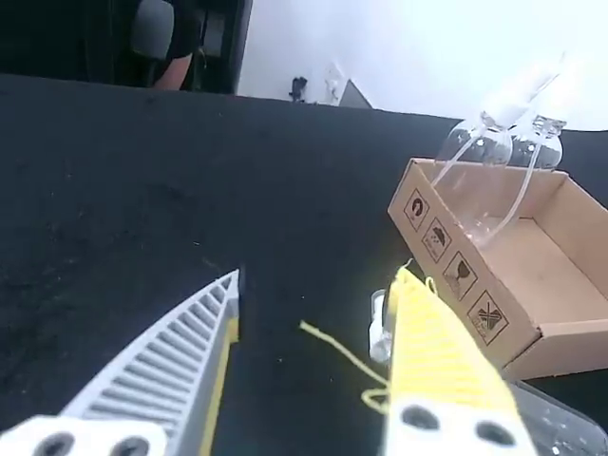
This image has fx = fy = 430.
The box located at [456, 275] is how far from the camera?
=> 10.8 inches
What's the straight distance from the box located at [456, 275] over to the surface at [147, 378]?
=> 9.2 inches
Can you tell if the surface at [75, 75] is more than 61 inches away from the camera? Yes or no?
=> no
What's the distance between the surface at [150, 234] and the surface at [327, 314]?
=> 5.1 inches
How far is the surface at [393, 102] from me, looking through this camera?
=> 48.3 inches
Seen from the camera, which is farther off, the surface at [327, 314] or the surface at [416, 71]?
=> the surface at [416, 71]
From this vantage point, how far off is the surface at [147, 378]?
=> 3.3 inches
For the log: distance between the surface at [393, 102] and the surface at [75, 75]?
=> 32.9 inches
